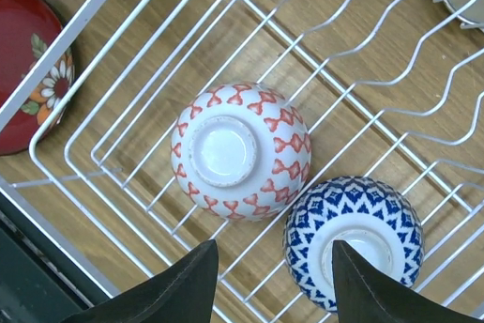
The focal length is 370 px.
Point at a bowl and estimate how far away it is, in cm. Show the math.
Position in the image: (359, 211)
Edges: (286, 261), (417, 217)
Span in the image = √((417 - 286)² + (261 - 217)²) = 138 px
Actual span ≈ 10.6 cm
Depth = focal length × actual span / span in the image = 370 × 10.6 / 138 = 28.4 cm
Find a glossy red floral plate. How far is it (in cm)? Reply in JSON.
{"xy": [22, 24], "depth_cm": 34.3}
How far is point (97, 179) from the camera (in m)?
0.354
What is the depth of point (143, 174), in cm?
34.9
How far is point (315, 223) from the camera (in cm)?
26.7
